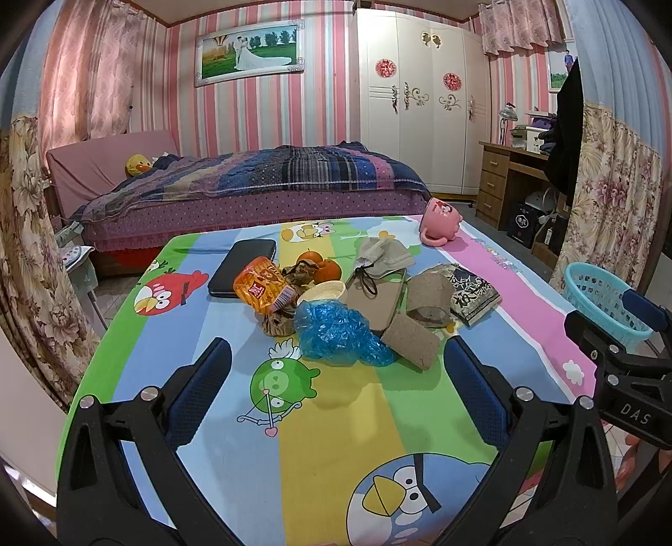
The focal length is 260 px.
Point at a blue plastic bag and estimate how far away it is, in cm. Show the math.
Location: (334, 332)
Opposite edges: (344, 364), (347, 307)
Size in pixels = √((347 − 344)² + (364 − 307)²) = 57 px
Real size ≈ 5.3 cm
Depth = focal length × real size / size in pixels = 260 × 5.3 / 57 = 24.2 cm
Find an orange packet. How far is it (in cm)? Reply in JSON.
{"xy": [260, 285], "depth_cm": 26.4}
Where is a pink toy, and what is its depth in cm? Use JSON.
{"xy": [439, 224], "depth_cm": 46.1}
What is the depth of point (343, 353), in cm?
22.2
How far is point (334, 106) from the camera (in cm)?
262.2
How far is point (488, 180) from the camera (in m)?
1.950
